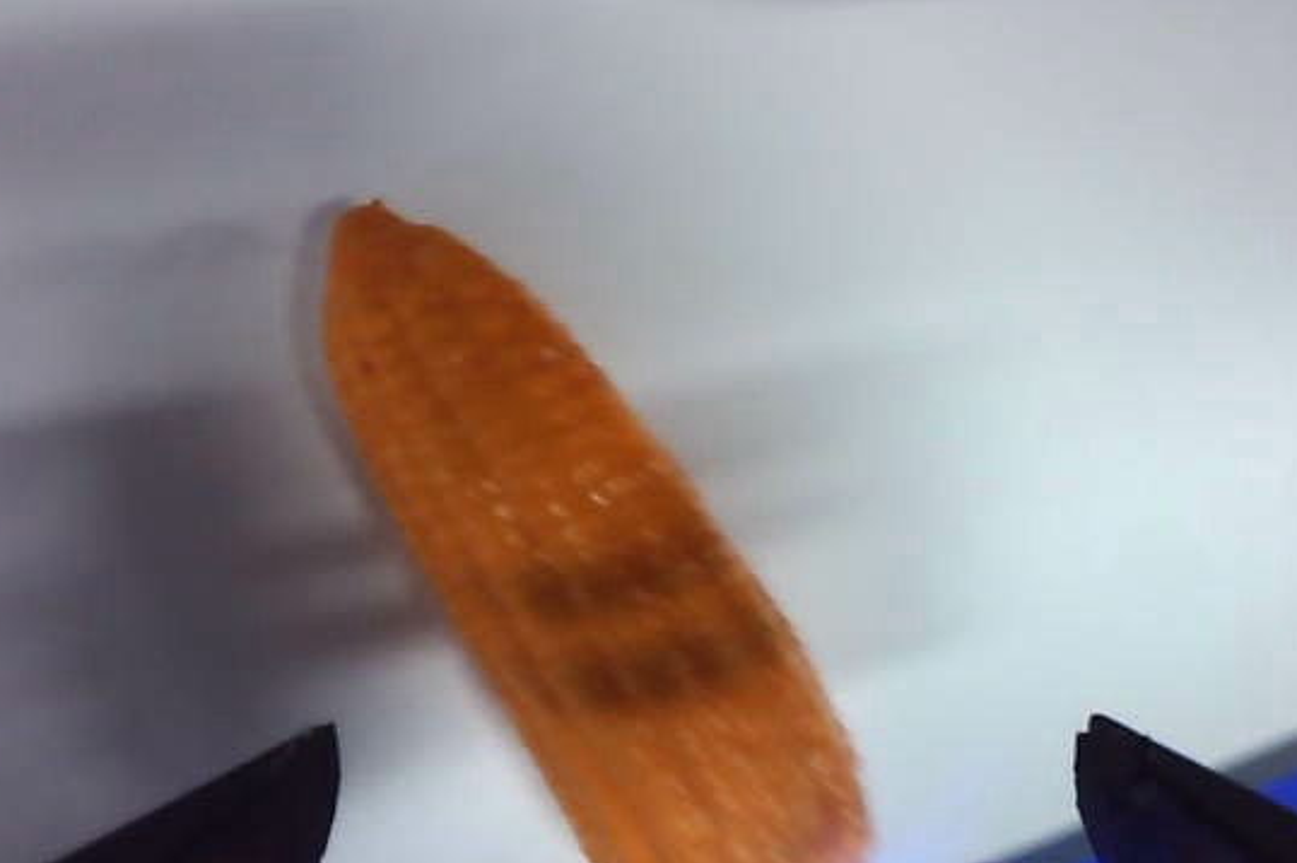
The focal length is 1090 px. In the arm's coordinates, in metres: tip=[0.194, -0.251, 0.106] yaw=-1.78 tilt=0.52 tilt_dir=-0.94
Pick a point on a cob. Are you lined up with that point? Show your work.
Cob: at (587, 644)
Spot straight below the gripper: (645, 726)
Gap right in the picture ≈ -0.008 m
Gap up in the picture ≈ 0.012 m
Picture right, in the arm's axes = (cos(yaw), sin(yaw)) = (cos(-1.78), sin(-1.78)) = (-0.208, -0.978)
Picture up, in the arm's axes = (-sin(yaw), cos(yaw)) = (0.978, -0.208)
Move = gap right × picture right + gap up × picture up = -0.008 × (-0.208, -0.978) + 0.012 × (0.978, -0.208) = (0.013, 0.005) m
Goal = tip + move = (0.194, -0.251) + (0.013, 0.005) = (0.207, -0.246) m
Distance to move = √(0.013² + 0.005²) = 0.014 m
Lined up (within 0.02 m)? 0.014 < 0.02, so yes
